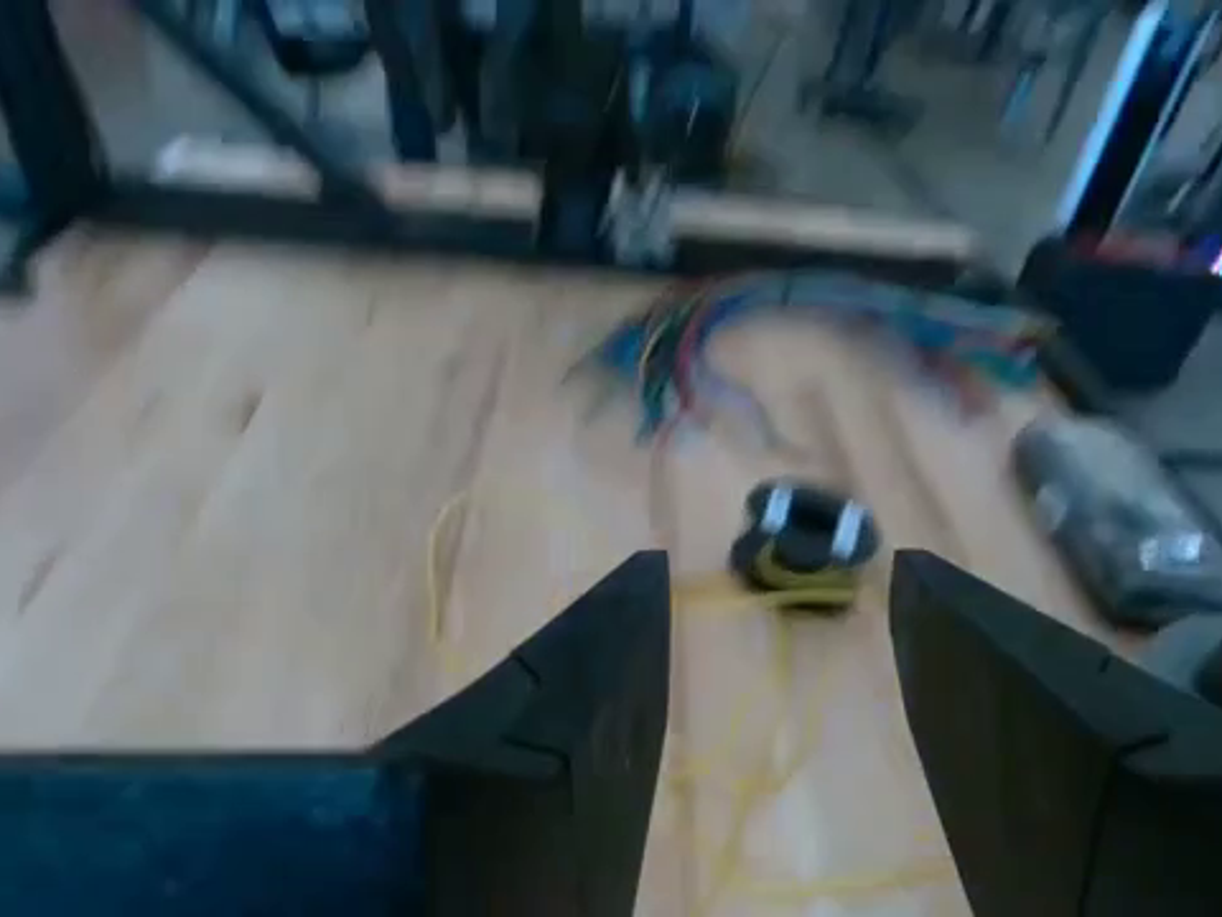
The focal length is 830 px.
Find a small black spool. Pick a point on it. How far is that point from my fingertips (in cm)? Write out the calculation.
Where the fingertips would meet: pixel (787, 592), depth ~ 10.9 cm
Small black spool: pixel (815, 531), depth ~ 39.5 cm
Forward = object depth - fingertip depth = 39.5 - 10.9 = 28.6 cm
Right of the fingertips ~ 4.1 cm
Down from the fingertips ~ 1.9 cm
Straight-line distance = sqrt(forward**2 + right**2 + down**2) = sqrt(28.6**2 + 4.1**2 + 1.9**2) = 29.0 cm
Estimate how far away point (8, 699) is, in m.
0.299
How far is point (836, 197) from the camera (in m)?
2.890
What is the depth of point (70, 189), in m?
0.568
